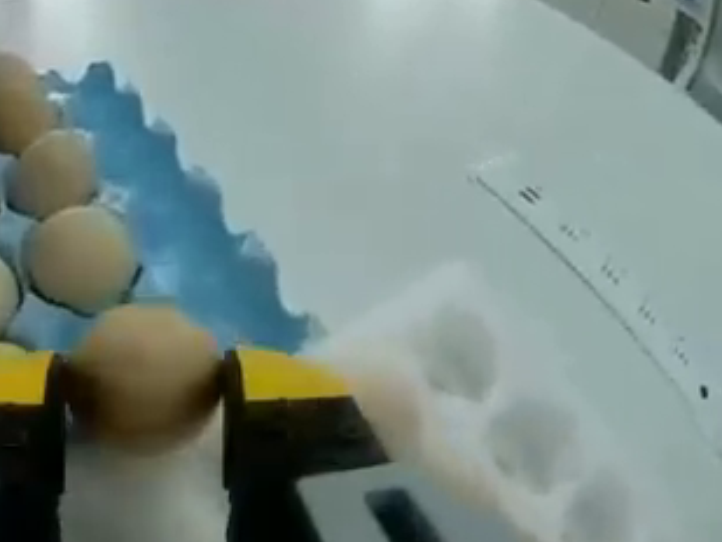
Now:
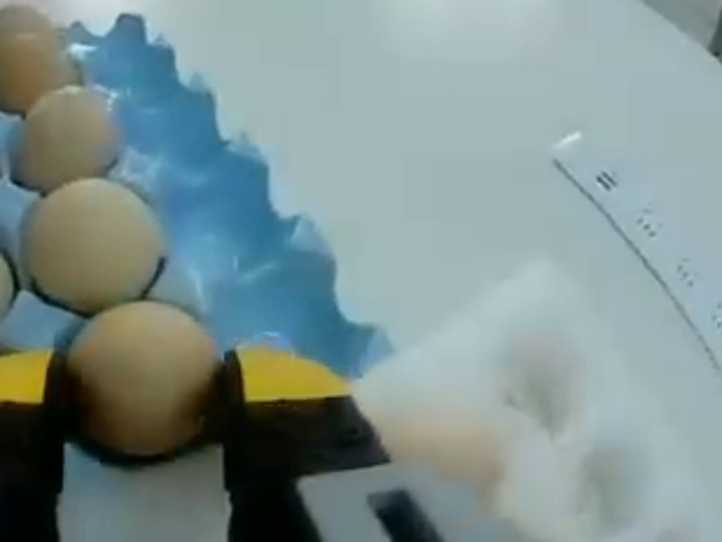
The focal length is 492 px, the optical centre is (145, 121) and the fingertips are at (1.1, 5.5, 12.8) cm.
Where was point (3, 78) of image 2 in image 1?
out of view
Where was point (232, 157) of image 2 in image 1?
[191, 186]
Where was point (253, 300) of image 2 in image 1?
[213, 299]
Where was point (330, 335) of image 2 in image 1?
[275, 324]
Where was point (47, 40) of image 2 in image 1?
[33, 89]
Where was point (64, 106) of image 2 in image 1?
[51, 147]
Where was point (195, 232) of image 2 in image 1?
[162, 247]
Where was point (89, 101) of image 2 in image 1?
[72, 143]
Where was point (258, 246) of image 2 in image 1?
[214, 257]
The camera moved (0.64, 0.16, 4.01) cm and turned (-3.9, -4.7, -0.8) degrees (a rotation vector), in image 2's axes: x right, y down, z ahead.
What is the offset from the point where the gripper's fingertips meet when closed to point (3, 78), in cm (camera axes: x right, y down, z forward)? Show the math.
In image 1: out of view, so can't triangulate
Depth ~ 21.9 cm
Right of the camera ~ -6.5 cm
Down from the camera ~ -2.0 cm
From the fingertips = (right, down, depth) - fingertips = (-6.5, -2.0, 21.9) - (1.1, 5.5, 12.8) = (-7.6, -7.5, 9.1) cm
Would closing now pinch that exact spot? no
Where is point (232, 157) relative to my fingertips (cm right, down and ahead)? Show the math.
In image 1: (191, 186)
Lens distortion: small
Without the rotation = (191, 186) rotated by (3.9, 4.7, 0.8) degrees = (231, 154)
Shift in y = 154 - 157 = -3 px, too small to triangulate
Depth ~ 19.0 cm
Right of the camera = (x - centre x) * depth / focal length = (232 - 145) * 19.0 / 492 = 3.4 cm
Down from the camera = (y - centre y) * depth / focal length = (157 - 121) * 19.0 / 492 = 1.4 cm
From the fingertips = (right, down, depth) - fingertips = (3.4, 1.4, 19.0) - (1.1, 5.5, 12.8) = (2.3, -4.1, 6.2) cm
Would closing now pinch that exact spot? no
